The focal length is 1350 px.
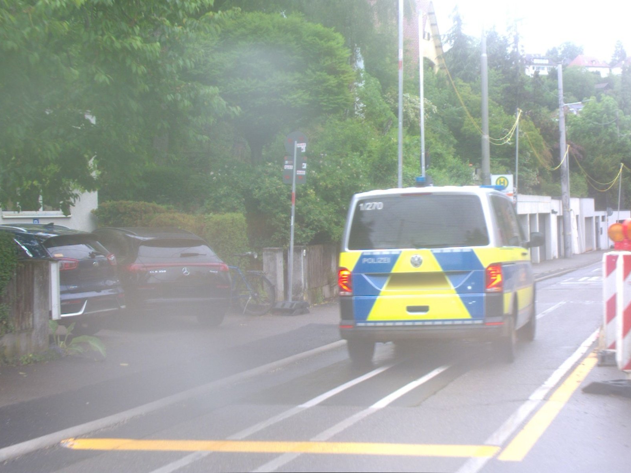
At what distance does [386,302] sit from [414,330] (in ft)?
1.33

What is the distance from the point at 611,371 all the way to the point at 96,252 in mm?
6987

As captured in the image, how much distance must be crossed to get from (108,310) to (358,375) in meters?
4.65

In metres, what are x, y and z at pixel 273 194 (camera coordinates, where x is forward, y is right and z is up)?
(25.03, -0.77, 0.76)

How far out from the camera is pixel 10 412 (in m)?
11.4

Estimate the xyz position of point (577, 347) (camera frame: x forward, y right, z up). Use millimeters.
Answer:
(16730, 3243, -1370)

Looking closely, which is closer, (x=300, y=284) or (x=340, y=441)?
(x=340, y=441)

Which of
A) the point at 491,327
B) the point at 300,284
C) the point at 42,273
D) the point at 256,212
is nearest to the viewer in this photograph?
the point at 491,327

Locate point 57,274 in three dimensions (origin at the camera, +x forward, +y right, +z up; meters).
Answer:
(15.00, -2.86, -0.41)

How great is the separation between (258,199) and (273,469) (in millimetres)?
17390

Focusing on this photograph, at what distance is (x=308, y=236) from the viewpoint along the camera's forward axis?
82.0 ft

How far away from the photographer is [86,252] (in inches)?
688

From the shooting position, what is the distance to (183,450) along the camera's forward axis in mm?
9481

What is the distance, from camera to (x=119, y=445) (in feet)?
32.1

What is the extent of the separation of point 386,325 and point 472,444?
4548mm

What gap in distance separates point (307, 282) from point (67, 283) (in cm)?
993

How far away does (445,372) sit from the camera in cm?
1400

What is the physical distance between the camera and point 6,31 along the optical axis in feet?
36.3

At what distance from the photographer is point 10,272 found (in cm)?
1395

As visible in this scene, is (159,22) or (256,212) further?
(256,212)

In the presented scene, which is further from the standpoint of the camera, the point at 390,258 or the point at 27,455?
the point at 390,258

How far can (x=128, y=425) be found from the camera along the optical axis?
10.8 m

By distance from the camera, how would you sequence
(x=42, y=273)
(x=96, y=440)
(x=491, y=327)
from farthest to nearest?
(x=42, y=273) → (x=491, y=327) → (x=96, y=440)
